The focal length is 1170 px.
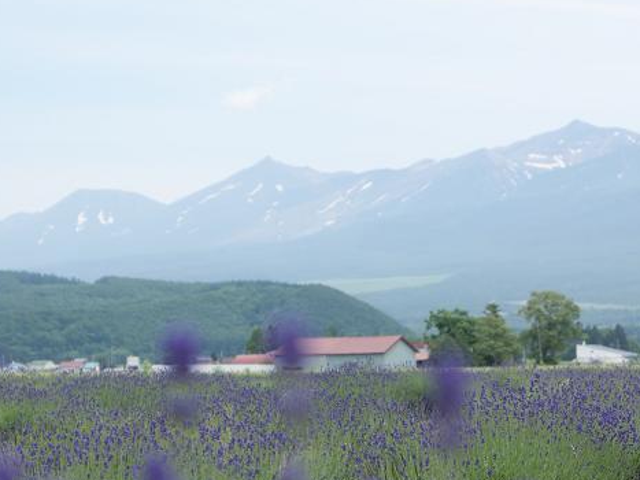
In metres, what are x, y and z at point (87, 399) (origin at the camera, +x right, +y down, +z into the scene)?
(-1.64, 1.13, 8.26)

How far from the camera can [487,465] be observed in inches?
205

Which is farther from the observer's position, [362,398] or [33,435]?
[362,398]

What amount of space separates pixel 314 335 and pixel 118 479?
1283 millimetres

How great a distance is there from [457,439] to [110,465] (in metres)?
1.61

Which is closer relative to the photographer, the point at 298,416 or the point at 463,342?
the point at 298,416

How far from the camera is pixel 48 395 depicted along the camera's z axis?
9.09 m

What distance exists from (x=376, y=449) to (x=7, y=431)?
281 cm

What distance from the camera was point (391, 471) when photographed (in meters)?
5.60

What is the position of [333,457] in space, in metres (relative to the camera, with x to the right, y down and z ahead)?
(0.06, 1.03, 5.51)

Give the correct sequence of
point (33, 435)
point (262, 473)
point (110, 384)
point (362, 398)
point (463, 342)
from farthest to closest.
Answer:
point (463, 342)
point (110, 384)
point (362, 398)
point (33, 435)
point (262, 473)

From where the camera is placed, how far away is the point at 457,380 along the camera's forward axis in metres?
6.87

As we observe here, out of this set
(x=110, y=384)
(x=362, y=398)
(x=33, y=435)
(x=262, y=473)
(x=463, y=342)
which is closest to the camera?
(x=262, y=473)

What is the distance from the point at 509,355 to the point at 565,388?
46599 millimetres

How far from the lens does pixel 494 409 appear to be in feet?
21.3

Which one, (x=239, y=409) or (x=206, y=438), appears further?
(x=239, y=409)

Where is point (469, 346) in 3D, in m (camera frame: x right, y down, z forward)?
(6.82, 4.85, 52.79)

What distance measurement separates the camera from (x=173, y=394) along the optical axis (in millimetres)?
7887

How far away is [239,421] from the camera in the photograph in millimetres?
6501

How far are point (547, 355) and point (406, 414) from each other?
51.6 meters

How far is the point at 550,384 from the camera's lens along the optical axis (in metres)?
9.06

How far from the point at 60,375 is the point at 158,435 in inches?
281

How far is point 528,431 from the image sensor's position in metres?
5.88
